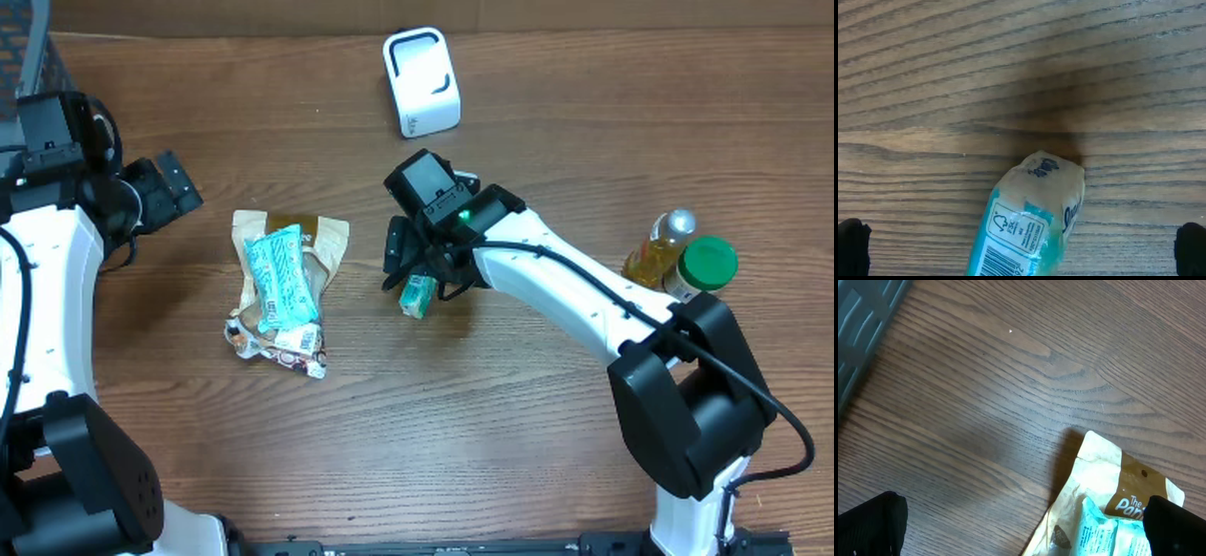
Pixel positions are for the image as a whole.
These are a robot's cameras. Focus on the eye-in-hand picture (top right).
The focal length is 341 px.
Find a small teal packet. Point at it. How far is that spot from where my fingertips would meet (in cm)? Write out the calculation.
Where the fingertips would meet: at (1030, 238), depth ≈ 9.5 cm
Small teal packet: at (1025, 231), depth ≈ 10.1 cm
Ahead = object depth − fingertip depth = 10.1 − 9.5 = 0.6 cm
Right of the fingertips ≈ -0.2 cm
Down from the fingertips ≈ 0.0 cm
Straight-line distance = √(ahead² + right² + down²) = √(0.6² + (-0.2)² + 0.0²) = 0.6 cm
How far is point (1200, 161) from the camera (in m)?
0.14
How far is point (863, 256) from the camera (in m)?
0.09
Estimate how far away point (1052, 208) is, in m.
0.10
